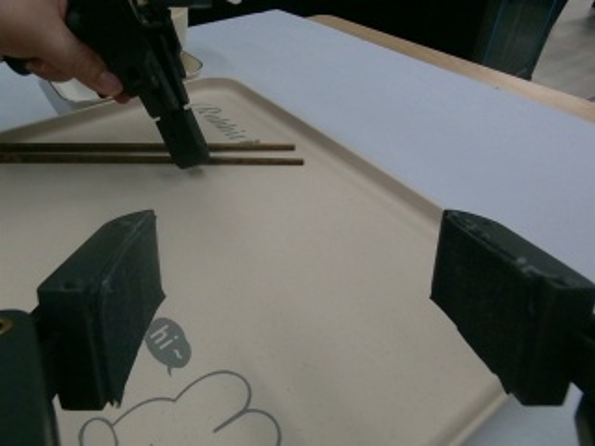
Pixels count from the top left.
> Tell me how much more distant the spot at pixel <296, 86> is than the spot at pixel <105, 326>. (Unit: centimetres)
37.4cm
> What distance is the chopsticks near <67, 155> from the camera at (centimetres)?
32.0cm
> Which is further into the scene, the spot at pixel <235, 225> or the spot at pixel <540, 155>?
The spot at pixel <540, 155>
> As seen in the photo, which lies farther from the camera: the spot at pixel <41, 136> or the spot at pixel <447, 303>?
The spot at pixel <41, 136>
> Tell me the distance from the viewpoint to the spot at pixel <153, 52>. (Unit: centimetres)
27.0cm
